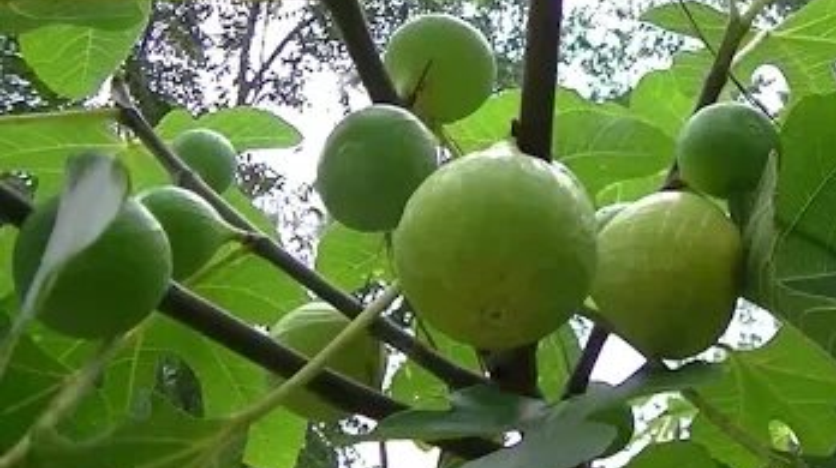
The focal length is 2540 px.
Can I get the width of the unripe green fig at column 496, row 248 in cm? Tell me briefly.

Close to 4.4 cm.

Which one is deeper in the image, the unripe green fig at column 496, row 248 or the blurred leaf at column 87, row 44? Tell me briefly.

My answer is the blurred leaf.

Next, the distance between the blurred leaf at column 87, row 44 and the unripe green fig at column 496, row 248. Use cm. Tell me briefly.

Somewhere around 26.9 cm.

